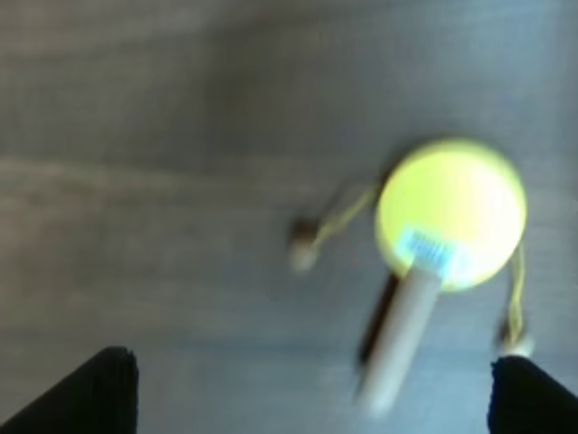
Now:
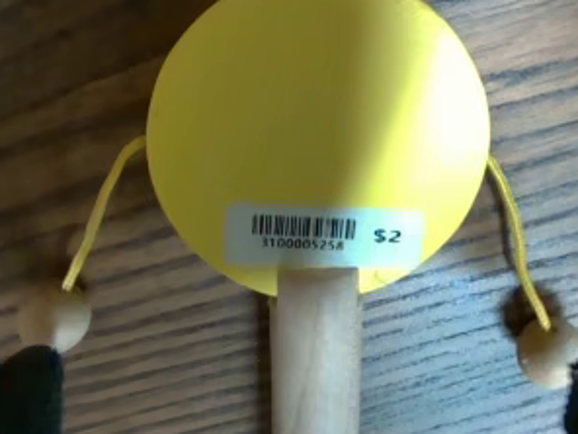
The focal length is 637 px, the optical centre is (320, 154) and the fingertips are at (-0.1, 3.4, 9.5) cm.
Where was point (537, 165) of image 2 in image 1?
[533, 266]
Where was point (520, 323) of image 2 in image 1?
[502, 335]
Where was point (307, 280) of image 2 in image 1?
[423, 272]
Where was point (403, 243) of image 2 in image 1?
[465, 274]
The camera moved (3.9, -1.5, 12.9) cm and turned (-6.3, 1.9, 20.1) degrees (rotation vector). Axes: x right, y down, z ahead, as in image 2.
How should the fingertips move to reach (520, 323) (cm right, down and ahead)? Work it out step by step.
In image 1: (502, 335)
Lens distortion: small
Without the rotation = (502, 335) rotated by (6.3, -1.9, -20.1) degrees = (514, 194)
Shift in y = 194 − 323 = -129 px
Pixels from centre = 194 − 154 = 40 px
Depth = (focal length × move down − pixels from centre × move ahead) ÷ shift = (637 × (-1.5) − 40 × 12.9) ÷ (-129) = (-955.5 − 516) ÷ (-129) = -1471.5 ÷ (-129) = 11.4 cm
Right of the camera = (x − centre x) × depth ÷ focal length = (520 − 320) × 11.4 ÷ 637 = 3.6 cm
Down from the camera = (y − centre y) × depth ÷ focal length = (323 − 154) × 11.4 ÷ 637 = 3.0 cm
Offset = (right, down, depth) − fingertips = (3.6, 3.0, 11.4) − (-0.1, 3.4, 9.5) = (3.7, -0.4, 1.9) cm
Between the fingers? no
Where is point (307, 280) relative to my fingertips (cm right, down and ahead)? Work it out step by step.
In image 1: (423, 272)
Lens distortion: small
Without the rotation = (423, 272) rotated by (6.3, -1.9, -20.1) degrees = (422, 164)
Shift in y = 164 − 280 = -116 px
Pixels from centre = 164 − 154 = 10 px
Depth = (focal length × move down − pixels from centre × move ahead) ÷ shift = (637 × (-1.5) − 10 × 12.9) ÷ (-116) = (-955.5 − 129) ÷ (-116) = -1084.5 ÷ (-116) = 9.3 cm
Right of the camera = (x − centre x) × depth ÷ focal length = (307 − 320) × 9.3 ÷ 637 = -0.2 cm
Down from the camera = (y − centre y) × depth ÷ focal length = (280 − 154) × 9.3 ÷ 637 = 1.8 cm
Offset = (right, down, depth) − fingertips = (-0.2, 1.8, 9.3) − (-0.1, 3.4, 9.5) = (-0.1, -1.6, -0.2) cm
Between the fingers? maybe
